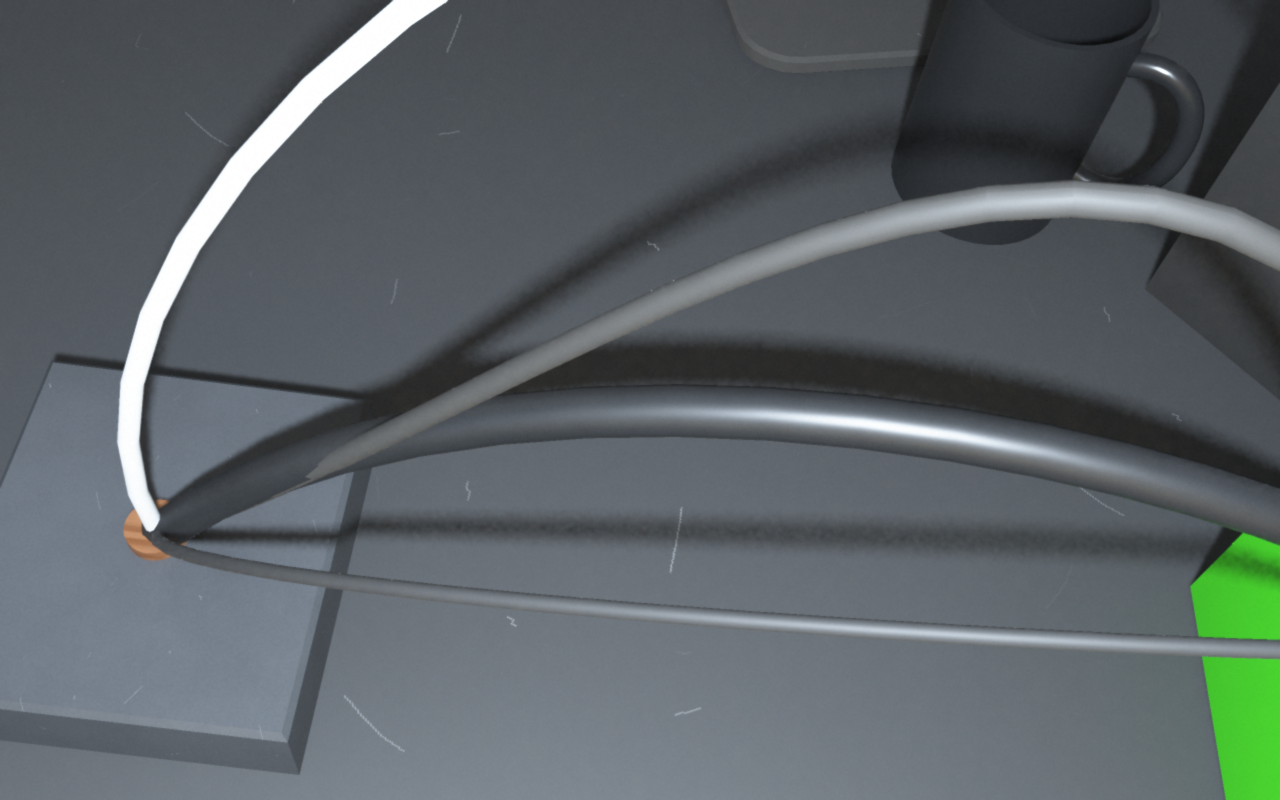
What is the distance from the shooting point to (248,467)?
0.38 metres

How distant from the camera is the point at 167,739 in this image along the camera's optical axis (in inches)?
15.58

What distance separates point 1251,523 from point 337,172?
0.39 metres

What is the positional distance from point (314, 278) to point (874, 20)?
0.969ft

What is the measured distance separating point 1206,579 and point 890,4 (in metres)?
0.32

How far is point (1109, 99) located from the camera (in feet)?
1.69

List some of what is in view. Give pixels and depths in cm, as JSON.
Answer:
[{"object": "mug", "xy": [1032, 100], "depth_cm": 50.2}]

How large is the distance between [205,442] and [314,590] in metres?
0.07

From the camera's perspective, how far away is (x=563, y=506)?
1.568 feet

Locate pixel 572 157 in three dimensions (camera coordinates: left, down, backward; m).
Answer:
(0.029, -0.106, -0.575)

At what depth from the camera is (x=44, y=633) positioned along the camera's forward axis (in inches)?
15.67

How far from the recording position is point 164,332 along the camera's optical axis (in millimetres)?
504

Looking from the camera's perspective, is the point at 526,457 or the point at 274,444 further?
the point at 526,457

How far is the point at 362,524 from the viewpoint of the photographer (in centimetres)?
46.6

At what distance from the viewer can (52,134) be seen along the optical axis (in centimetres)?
55.4

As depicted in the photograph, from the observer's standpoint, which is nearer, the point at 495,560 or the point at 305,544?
the point at 305,544

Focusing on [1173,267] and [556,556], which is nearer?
[556,556]

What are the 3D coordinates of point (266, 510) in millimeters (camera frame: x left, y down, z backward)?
(121, 36, -428)
